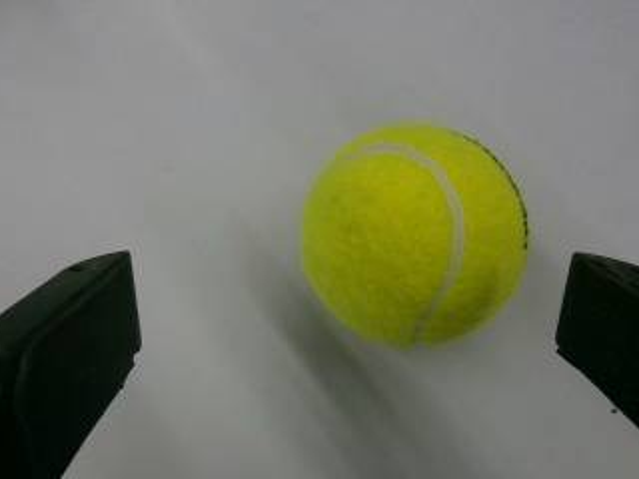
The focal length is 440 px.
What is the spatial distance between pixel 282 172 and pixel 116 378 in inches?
4.50

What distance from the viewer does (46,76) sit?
0.189 m

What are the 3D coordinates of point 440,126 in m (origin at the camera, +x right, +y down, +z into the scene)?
(0.051, -0.048, 0.185)

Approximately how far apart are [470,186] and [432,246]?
0.018 metres

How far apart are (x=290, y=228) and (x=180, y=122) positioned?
0.067 m

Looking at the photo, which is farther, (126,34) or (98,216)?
(126,34)

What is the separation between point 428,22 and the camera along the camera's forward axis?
0.658ft

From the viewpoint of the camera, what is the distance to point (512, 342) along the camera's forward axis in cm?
15.8

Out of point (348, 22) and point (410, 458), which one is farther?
point (348, 22)

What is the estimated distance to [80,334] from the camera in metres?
0.068

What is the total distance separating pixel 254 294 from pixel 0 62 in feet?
0.521

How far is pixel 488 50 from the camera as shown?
0.196 meters

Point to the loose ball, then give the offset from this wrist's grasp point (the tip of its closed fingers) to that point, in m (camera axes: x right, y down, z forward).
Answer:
[416, 234], offset (0.016, -0.008, -0.010)

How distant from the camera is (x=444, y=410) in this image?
0.151m

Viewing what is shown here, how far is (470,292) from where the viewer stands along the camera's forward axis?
0.107 m

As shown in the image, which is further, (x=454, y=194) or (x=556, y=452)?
(x=556, y=452)

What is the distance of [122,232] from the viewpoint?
0.553 ft

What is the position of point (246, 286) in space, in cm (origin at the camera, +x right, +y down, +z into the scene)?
(-2.7, 1.8, 16.3)
